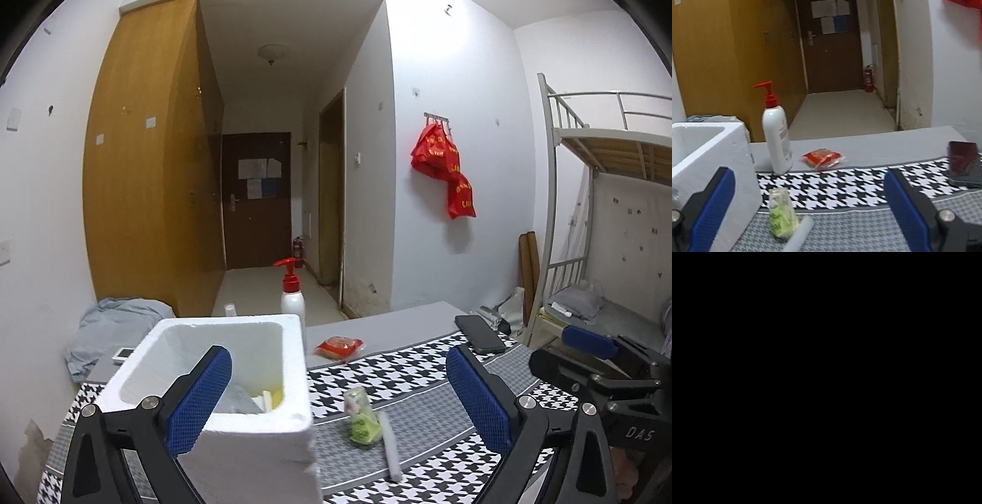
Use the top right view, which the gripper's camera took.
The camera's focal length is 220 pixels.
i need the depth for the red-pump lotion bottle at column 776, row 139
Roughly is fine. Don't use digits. Eighteen inches.
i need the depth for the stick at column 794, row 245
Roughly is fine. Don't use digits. Eleven inches.
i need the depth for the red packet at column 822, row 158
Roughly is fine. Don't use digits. Nineteen inches.
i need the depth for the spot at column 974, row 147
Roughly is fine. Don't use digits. Eighteen inches.
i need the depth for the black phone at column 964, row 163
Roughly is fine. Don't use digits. Sixteen inches.
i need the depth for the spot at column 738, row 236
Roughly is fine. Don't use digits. Twelve inches.
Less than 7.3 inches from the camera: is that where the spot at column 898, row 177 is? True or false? True.
